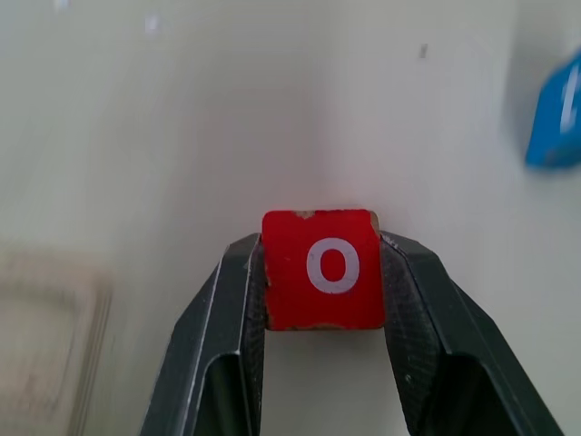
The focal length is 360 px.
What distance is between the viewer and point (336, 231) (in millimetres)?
96

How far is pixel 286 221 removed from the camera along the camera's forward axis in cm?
9.8

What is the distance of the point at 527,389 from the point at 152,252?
9.7cm

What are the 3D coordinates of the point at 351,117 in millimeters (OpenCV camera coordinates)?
(22, -33, 117)

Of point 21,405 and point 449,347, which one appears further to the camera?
point 21,405

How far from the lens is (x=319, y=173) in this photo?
11.5 centimetres

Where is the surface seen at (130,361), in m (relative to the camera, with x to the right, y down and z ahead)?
(-0.045, 0.042, 0.103)

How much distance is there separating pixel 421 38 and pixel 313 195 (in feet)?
0.216

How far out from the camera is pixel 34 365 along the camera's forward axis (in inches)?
3.90

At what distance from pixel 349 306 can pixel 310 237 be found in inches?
0.80

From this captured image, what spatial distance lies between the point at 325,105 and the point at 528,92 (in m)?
0.067

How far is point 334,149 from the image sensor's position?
0.115m

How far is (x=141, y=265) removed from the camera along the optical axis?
0.109 metres

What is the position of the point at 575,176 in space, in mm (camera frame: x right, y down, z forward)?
(90, -13, 111)

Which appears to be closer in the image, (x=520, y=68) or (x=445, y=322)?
(x=445, y=322)

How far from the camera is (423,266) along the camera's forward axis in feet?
0.240

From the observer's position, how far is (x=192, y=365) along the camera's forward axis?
0.058 metres

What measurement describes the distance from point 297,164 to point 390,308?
5.3cm

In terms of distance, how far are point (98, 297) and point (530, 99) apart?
14.8cm

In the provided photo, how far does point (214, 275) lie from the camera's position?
0.241 ft

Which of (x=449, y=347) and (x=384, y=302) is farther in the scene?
(x=384, y=302)
